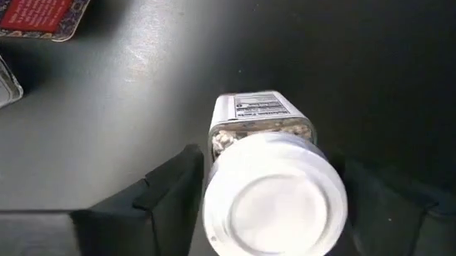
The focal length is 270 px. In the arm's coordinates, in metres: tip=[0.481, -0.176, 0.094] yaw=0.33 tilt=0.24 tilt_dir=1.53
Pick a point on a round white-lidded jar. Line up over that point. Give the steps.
Round white-lidded jar: at (276, 202)
Spot straight below the gripper: (265, 157)
Error right in the image ~ -0.004 m
Error up in the image ~ -0.003 m
Image right, in the arm's axes = (cos(yaw), sin(yaw)) = (cos(0.33), sin(0.33)) = (0.946, 0.324)
Image up, in the arm's axes = (-sin(yaw), cos(yaw)) = (-0.324, 0.946)
Move = error right * image right + error up * image up = -0.004 * (0.946, 0.324) + (-0.003) * (-0.324, 0.946) = (-0.003, -0.004) m
Goal = tip + move = (0.481, -0.176) + (-0.003, -0.004) = (0.478, -0.180) m
Length of the move = sqrt((-0.003)**2 + (-0.004)**2) = 0.005 m
Already lined up (within 0.02 m)? 0.005 < 0.02, so yes
